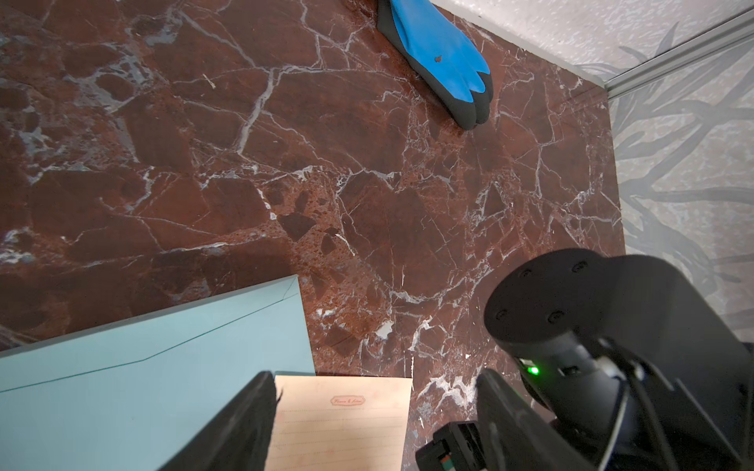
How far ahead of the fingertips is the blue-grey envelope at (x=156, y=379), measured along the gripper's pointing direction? 5.8 centimetres.
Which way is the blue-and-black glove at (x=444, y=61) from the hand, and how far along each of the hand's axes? Right by 7.9 centimetres, then up by 11.7 centimetres, then forward by 28.9 centimetres.
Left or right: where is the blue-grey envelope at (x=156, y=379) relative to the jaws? Left.
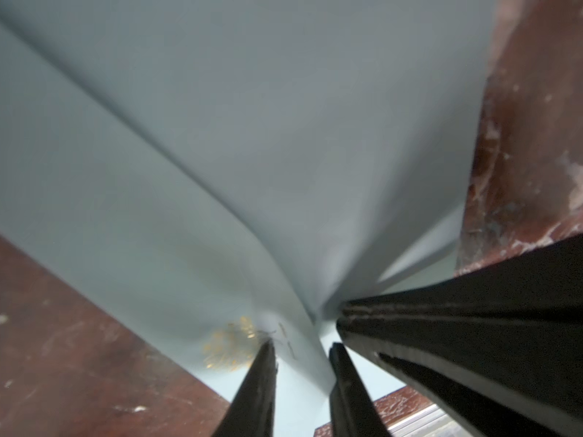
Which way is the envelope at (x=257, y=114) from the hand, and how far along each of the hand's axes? Left by 1.0 centimetres, then up by 8.3 centimetres, then back by 0.7 centimetres.
